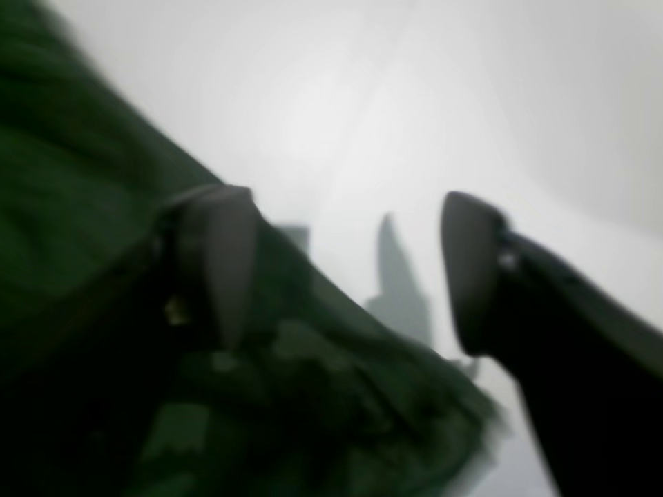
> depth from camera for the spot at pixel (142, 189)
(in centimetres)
The spot at pixel (142, 189) sits about 14.5 cm away.
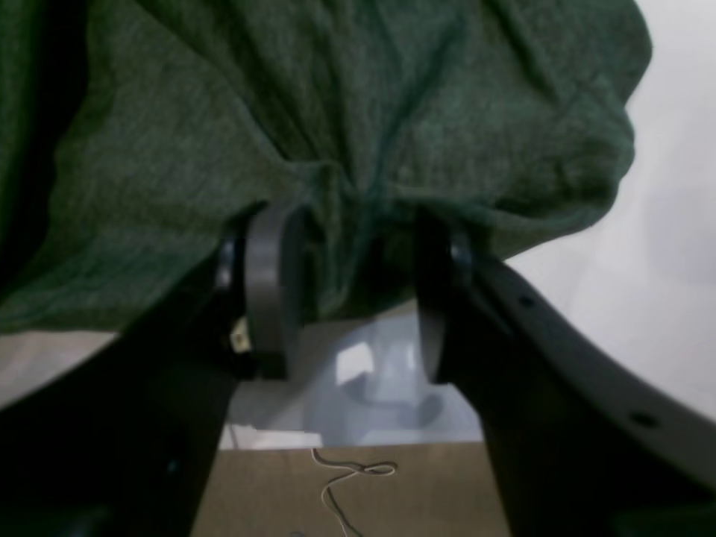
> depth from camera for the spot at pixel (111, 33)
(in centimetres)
The spot at pixel (111, 33) sits about 11.4 cm away.
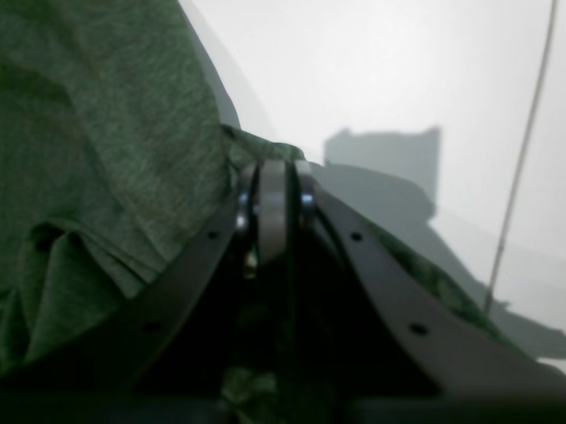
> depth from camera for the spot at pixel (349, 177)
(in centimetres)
The spot at pixel (349, 177) sits about 12.2 cm away.
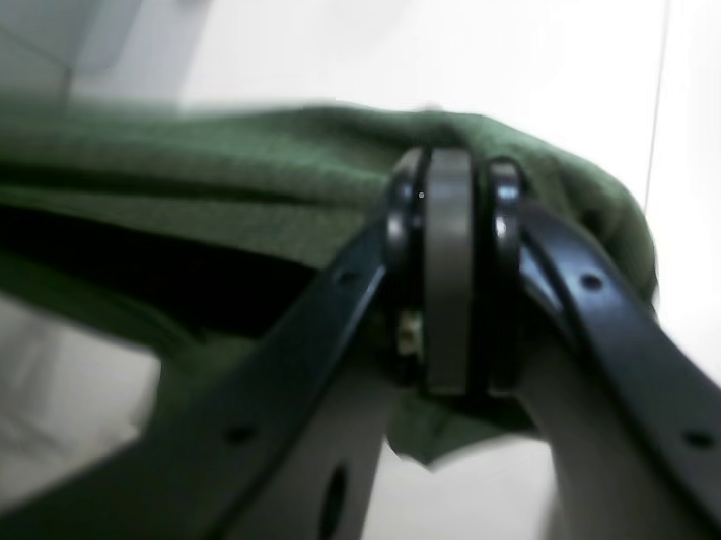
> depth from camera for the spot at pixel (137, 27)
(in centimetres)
The spot at pixel (137, 27) sits about 66.9 cm away.
